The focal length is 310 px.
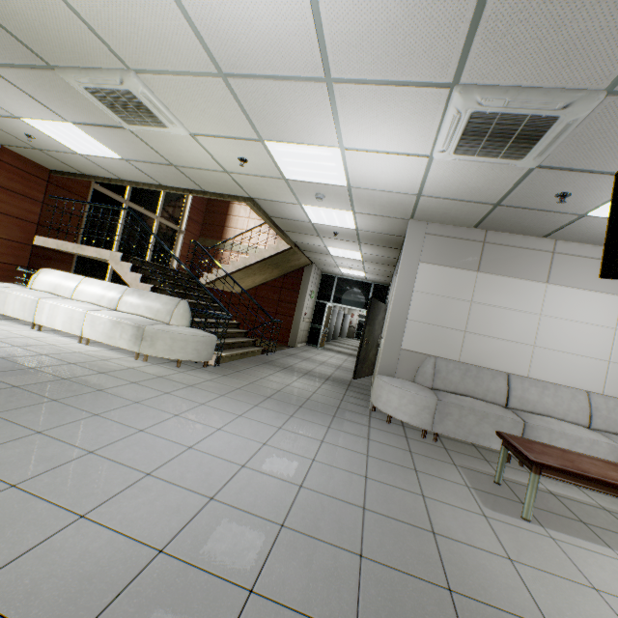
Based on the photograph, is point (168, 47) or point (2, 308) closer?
point (168, 47)

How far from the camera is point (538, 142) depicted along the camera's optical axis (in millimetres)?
2705

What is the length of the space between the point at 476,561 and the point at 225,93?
14.3 feet

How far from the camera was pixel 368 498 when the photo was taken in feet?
8.08

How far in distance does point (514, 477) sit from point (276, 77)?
4.87 meters

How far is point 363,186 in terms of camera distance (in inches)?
175

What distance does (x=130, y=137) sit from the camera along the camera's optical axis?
14.8ft

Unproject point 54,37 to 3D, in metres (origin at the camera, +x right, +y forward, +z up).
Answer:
(-2.30, 2.80, 2.46)

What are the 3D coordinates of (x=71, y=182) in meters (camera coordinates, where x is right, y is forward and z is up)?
(-5.79, 7.55, 3.10)

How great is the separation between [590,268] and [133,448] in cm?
634

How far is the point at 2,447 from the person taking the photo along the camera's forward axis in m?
2.10

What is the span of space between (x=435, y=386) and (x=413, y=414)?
2.45 feet

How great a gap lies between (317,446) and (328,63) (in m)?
3.48

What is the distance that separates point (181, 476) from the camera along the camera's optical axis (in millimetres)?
2217

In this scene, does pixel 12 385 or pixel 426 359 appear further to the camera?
pixel 426 359

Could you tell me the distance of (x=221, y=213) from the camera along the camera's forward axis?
1277 cm

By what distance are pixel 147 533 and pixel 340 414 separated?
3174 mm

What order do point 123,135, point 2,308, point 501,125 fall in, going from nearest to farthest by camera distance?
point 501,125 < point 123,135 < point 2,308

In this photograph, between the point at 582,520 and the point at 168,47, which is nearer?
the point at 168,47

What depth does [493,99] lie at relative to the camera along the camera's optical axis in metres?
2.37

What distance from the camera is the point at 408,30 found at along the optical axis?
79.7 inches

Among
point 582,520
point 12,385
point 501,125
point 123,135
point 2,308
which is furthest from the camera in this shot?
point 2,308

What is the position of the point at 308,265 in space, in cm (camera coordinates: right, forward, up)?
(-2, 1177, 167)
